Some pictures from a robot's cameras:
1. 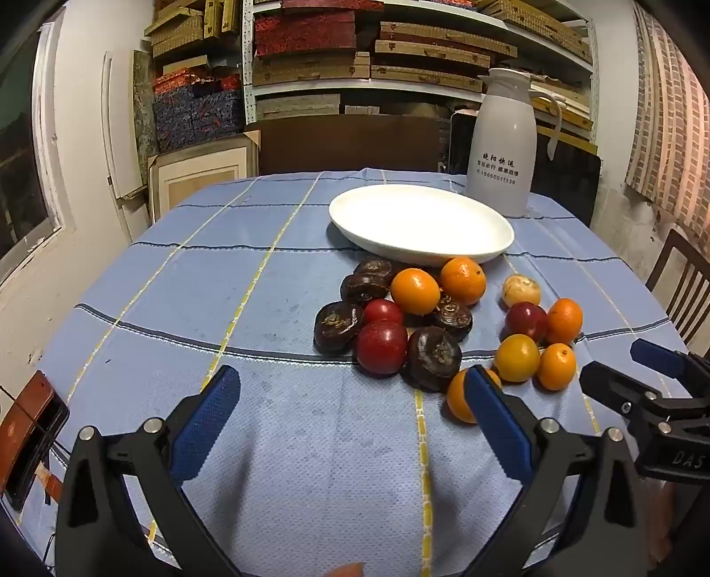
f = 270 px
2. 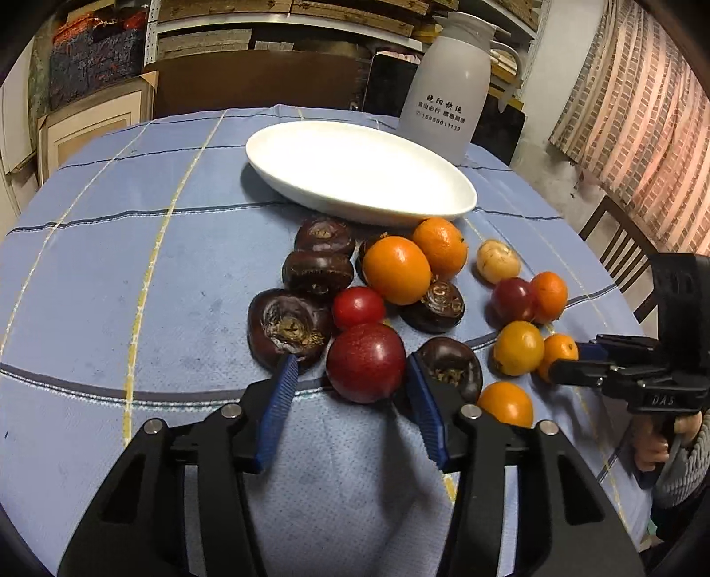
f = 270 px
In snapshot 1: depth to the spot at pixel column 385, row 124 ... 41.1in
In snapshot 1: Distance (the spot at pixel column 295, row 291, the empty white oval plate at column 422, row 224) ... 8.7in
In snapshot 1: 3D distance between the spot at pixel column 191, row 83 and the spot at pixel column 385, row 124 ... 42.1in
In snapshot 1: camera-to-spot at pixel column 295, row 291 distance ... 10.6in
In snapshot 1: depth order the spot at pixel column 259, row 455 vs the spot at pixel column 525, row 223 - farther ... the spot at pixel column 525, row 223
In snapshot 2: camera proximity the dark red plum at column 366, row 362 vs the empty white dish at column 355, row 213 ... the dark red plum
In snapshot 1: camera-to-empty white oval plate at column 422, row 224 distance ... 15.2in
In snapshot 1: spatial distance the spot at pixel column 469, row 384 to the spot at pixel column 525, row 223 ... 18.6in
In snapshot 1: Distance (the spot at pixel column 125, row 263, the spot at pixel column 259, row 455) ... 14.7in
